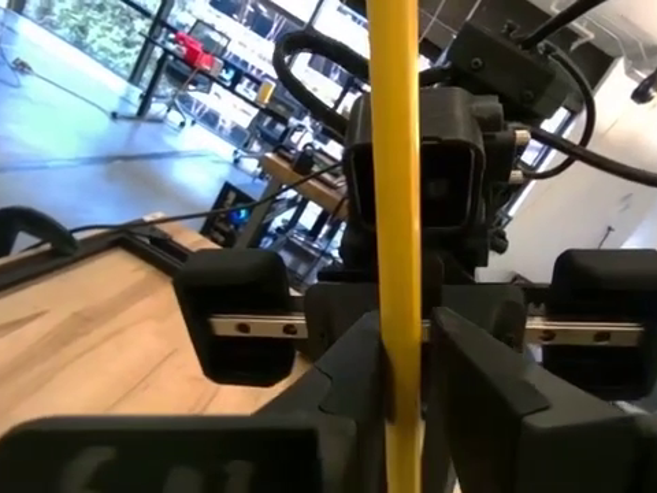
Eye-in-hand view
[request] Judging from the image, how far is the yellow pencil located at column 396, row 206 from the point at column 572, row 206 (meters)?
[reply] 4.95
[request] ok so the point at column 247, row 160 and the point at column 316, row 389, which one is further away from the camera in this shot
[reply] point at column 247, row 160
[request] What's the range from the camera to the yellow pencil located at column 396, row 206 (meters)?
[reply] 0.08
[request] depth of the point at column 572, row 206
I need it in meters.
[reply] 4.34
